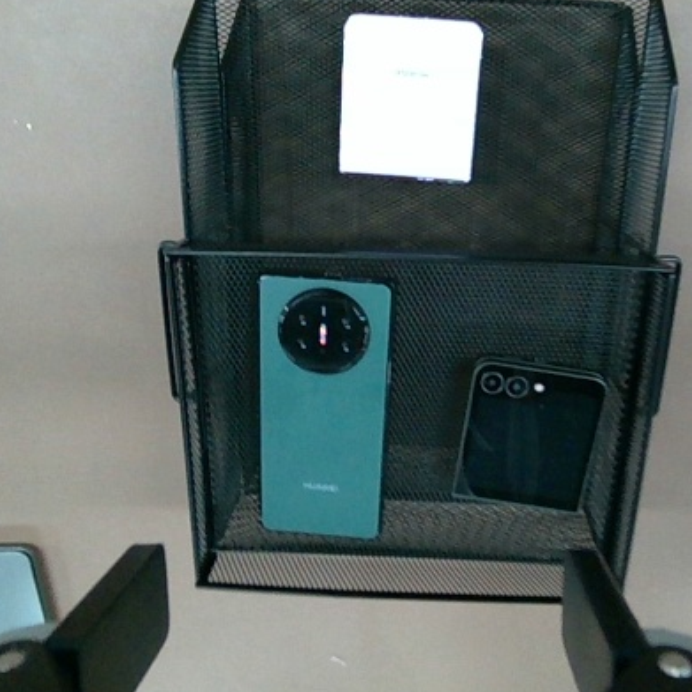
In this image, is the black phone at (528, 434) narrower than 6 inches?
Yes.
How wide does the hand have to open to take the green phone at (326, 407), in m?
~0.067 meters.
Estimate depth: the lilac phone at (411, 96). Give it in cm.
~38.6 centimeters.
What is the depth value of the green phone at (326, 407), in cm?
~36.5 centimeters.
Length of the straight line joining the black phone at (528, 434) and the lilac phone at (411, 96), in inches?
~7.8 inches.
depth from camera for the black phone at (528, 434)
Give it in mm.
~369 millimeters.
